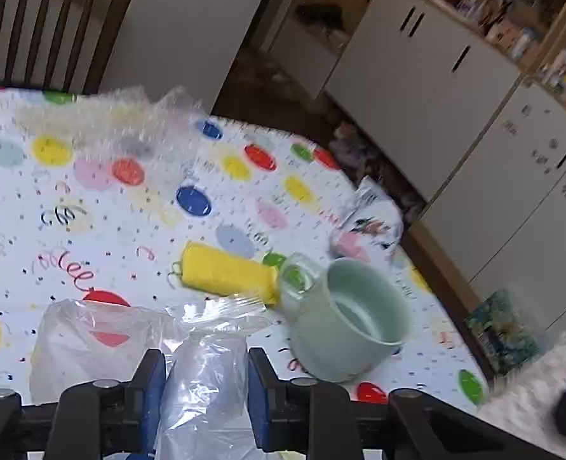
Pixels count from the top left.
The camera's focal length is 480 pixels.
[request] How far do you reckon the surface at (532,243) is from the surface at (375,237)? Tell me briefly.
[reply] 156.1 cm
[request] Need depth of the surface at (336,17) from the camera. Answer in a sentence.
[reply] The depth is 287.2 cm.
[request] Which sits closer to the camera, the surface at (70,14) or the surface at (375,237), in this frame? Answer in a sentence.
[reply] The closer one is the surface at (375,237).
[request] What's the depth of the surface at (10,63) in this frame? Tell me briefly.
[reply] Looks like 96.8 cm.
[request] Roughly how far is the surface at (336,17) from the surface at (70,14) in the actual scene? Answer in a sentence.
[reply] I'd say 226.8 cm.
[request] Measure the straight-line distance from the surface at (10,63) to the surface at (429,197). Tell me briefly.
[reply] About 182.0 cm apart.
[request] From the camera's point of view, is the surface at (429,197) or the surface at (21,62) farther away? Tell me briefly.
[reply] Probably the surface at (429,197).
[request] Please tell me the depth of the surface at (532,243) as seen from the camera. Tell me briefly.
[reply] Approximately 176.6 cm.
